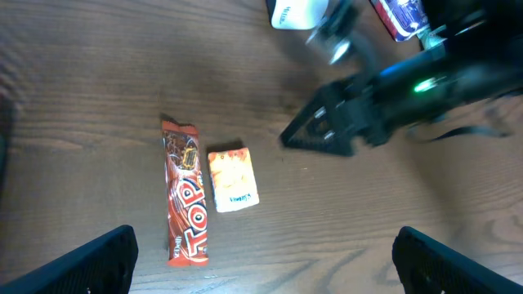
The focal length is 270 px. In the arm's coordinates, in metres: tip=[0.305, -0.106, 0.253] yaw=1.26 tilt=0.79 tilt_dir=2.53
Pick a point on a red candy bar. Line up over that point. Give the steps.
Red candy bar: pixel (185, 196)
Going straight down, the gripper lands at: (204, 231)
Error right in the picture ≈ -0.025 m
Error up in the picture ≈ 0.039 m
Picture right, in the arm's axes = (cos(yaw), sin(yaw)) = (cos(1.26), sin(1.26)) = (0.306, 0.952)
Picture up, in the arm's axes = (-sin(yaw), cos(yaw)) = (-0.952, 0.306)
Move = error right × picture right + error up × picture up = -0.025 × (0.306, 0.952) + 0.039 × (-0.952, 0.306) = (-0.045, -0.012) m
New position = tip + move = (0.305, -0.106) + (-0.045, -0.012) = (0.260, -0.118) m
Distance to move = √((-0.045)² + (-0.012)²) = 0.047 m
Lined up to begin with (within 0.02 m)? 0.047 ≥ 0.02, so no
